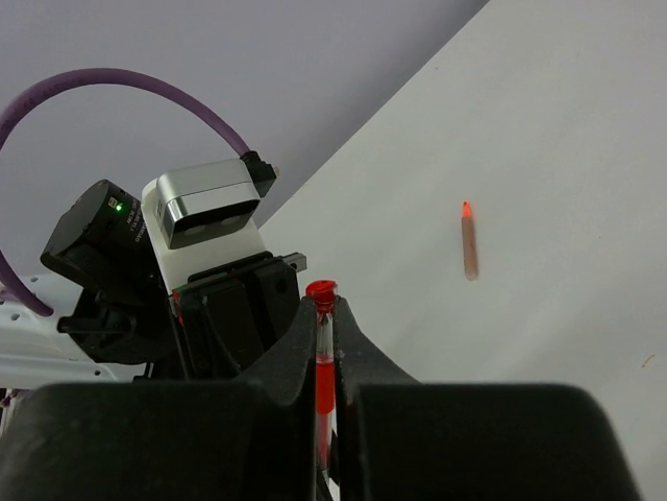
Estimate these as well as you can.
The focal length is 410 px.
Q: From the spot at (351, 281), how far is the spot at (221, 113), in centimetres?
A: They're about 34.3 centimetres apart.
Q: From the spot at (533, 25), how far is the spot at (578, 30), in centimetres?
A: They're about 7.4 centimetres apart.
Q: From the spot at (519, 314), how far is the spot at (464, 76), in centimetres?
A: They're about 40.0 centimetres apart.
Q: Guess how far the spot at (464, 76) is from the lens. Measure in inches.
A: Roughly 24.4 inches.
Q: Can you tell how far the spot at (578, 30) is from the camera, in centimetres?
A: Approximately 54.2 centimetres.
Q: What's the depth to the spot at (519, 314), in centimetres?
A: That's 39.2 centimetres.
